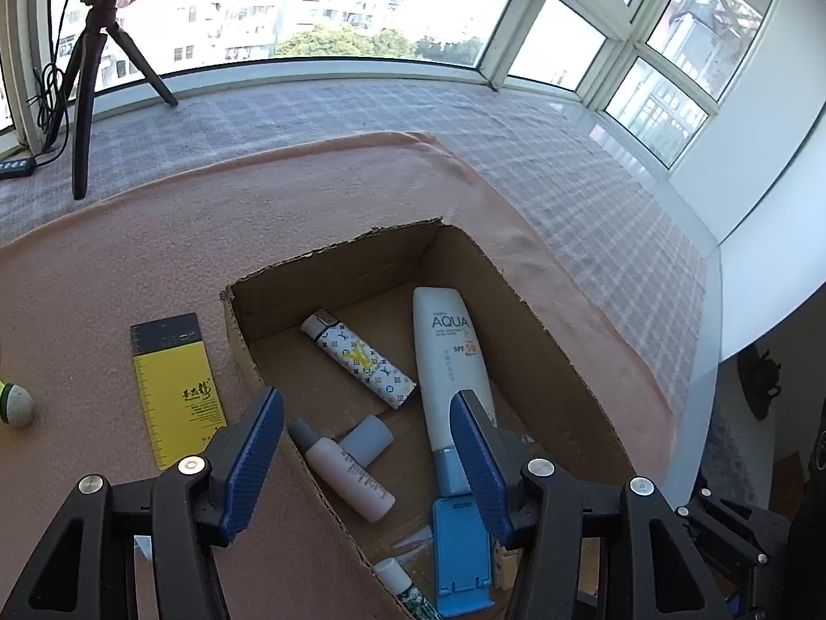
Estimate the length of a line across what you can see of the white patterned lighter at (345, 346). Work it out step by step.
Actual size ≈ 8.1 cm
Edge pixels: (309, 317), (406, 397)
Size in the image = √((406 - 309)² + (397 - 317)²) = 126 px
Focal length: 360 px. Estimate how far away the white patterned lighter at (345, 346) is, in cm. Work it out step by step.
Depth = focal length · actual size / size in the image = 360 · 8.1 / 126 = 23.1 cm
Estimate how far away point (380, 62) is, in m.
0.571
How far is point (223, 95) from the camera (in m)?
0.411
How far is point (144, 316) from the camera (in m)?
0.220
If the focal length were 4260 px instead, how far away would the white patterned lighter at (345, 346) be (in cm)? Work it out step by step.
Depth = focal length · actual size / size in the image = 4260 · 8.1 / 126 = 273.9 cm
